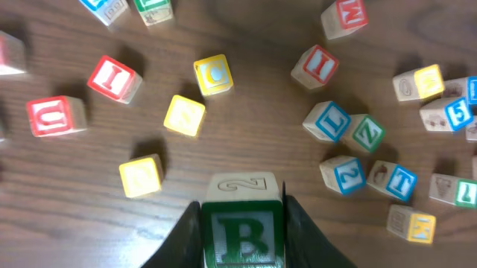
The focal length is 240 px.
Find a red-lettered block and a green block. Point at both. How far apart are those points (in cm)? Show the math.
Red-lettered block: at (115, 80), depth ≈ 20.7 cm
Green block: at (242, 223), depth ≈ 8.6 cm
Gap across the image ≈ 13.2 cm
Depth gap = 20.7 - 8.6 = 12.1 cm
Distance = √(gap across the image² + depth gap²) = √(13.2² + 12.1²) = 17.9 cm
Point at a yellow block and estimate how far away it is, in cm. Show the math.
Position in the image: (428, 77)
Edges: (424, 67), (434, 95)
Size in the image = √((434 - 424)² + (95 - 67)²) = 30 px
True size ≈ 3.1 cm
Distance from the camera = focal length · true size / size in the image = 240 · 3.1 / 30 = 24.8 cm
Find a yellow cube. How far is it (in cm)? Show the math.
Position in the image: (211, 67)
Edges: (208, 58), (218, 92)
Size in the image = √((218 - 208)² + (92 - 58)²) = 35 px
True size ≈ 3.2 cm
Distance from the camera = focal length · true size / size in the image = 240 · 3.2 / 35 = 21.9 cm
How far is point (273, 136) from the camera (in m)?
0.261
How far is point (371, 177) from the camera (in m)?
0.273
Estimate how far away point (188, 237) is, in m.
0.068
